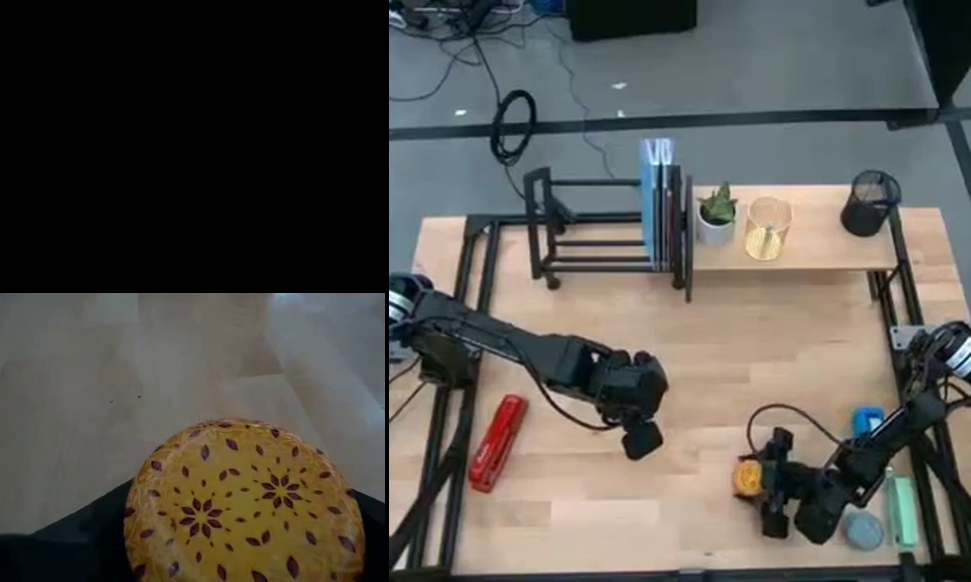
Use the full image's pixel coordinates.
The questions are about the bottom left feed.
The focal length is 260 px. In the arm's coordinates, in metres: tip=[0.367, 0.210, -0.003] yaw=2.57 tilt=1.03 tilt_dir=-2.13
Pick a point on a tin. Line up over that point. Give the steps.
Tin: pixel (242, 502)
Where the gripper would land: (228, 483)
Offset right in the image ≈ 0.000 m
Offset up in the image ≈ -0.025 m
Image right, in the arm's axes = (cos(yaw), sin(yaw)) = (cos(2.57), sin(2.57)) = (-0.841, 0.541)
Image up, in the arm's axes = (-sin(yaw), cos(yaw)) = (-0.541, -0.841)
Move = offset right × image right + offset up × image up = 0.000 × (-0.841, 0.541) + (-0.025) × (-0.541, -0.841) = (0.014, 0.021) m
Goal = tip + move = (0.367, 0.210) + (0.014, 0.021) = (0.381, 0.231) m
Length of the move = √(0.014² + 0.021²) = 0.025 m
Already lined up (within 0.02 m)? 0.025 ≥ 0.02, so no
